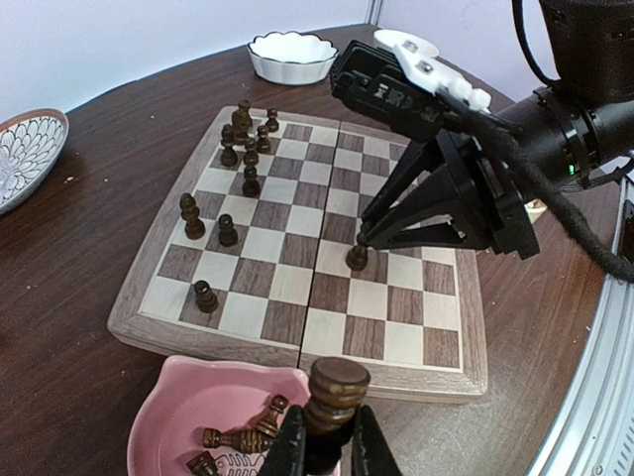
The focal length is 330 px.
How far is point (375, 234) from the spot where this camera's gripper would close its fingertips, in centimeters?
13.8

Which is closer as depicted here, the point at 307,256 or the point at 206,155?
the point at 307,256

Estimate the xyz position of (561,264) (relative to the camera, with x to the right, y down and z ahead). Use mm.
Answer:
(280, 20, 331)

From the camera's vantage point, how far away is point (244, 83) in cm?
45.1

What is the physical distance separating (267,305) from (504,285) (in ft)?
0.76

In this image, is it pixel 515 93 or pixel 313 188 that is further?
pixel 515 93

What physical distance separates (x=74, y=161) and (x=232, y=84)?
251 millimetres

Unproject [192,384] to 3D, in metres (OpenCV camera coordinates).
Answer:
(-0.085, 0.086, 0.188)

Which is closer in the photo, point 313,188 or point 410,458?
point 410,458

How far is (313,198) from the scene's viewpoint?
29.5 centimetres

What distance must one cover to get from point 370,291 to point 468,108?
0.16 m

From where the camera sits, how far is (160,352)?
21.2cm

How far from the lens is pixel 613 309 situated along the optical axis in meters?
0.30

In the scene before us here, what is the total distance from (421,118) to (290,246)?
6.16 inches

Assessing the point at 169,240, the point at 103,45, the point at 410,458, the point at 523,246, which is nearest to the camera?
the point at 523,246

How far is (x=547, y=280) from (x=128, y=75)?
67.3 cm

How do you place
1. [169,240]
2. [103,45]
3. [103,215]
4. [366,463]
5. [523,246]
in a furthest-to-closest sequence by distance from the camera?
[103,45], [103,215], [169,240], [523,246], [366,463]

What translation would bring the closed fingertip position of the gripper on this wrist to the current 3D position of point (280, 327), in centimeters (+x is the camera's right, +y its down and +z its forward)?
(-3.2, 0.2, 13.1)

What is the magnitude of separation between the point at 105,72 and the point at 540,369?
2.289 ft

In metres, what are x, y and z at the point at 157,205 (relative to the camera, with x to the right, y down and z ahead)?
(-0.168, -0.041, 0.300)

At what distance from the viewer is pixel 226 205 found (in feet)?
0.91

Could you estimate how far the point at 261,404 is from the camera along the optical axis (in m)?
0.20

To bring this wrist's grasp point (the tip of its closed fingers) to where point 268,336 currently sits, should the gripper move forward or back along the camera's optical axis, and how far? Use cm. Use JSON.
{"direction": "forward", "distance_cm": 12.6}

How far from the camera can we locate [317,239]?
0.887ft

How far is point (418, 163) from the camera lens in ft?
0.64

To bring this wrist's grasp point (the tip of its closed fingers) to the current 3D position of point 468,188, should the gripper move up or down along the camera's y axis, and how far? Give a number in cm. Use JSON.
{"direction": "up", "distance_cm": 8.3}

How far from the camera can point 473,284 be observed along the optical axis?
0.27 meters
